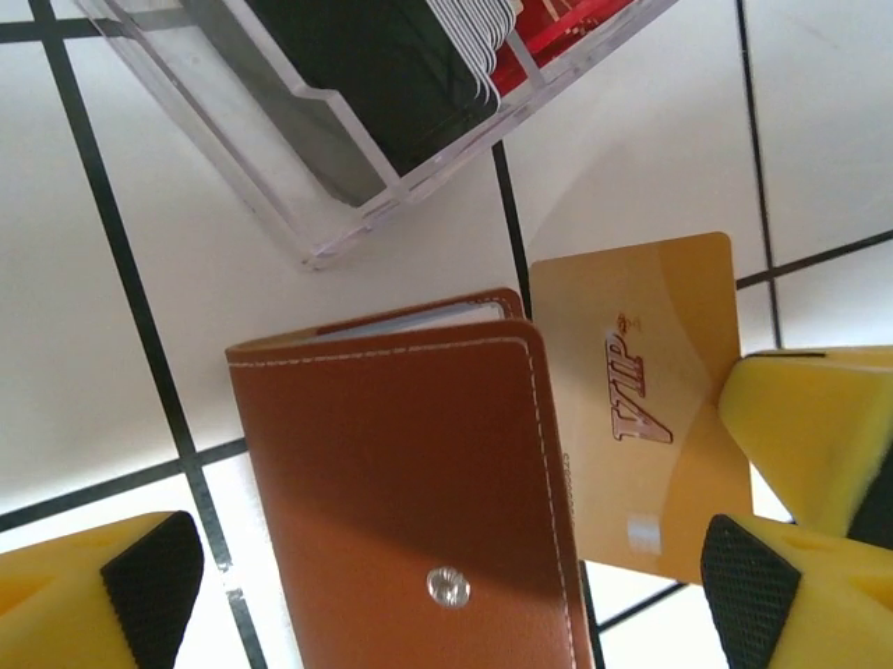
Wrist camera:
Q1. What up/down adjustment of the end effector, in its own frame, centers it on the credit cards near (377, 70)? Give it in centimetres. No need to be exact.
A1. up 7

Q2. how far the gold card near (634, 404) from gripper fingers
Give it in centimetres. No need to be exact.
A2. 7

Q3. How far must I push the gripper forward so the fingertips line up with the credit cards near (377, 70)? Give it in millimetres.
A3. 36

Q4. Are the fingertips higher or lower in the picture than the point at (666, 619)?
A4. higher

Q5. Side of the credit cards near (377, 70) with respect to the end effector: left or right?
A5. left

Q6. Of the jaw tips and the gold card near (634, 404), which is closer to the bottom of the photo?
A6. the jaw tips

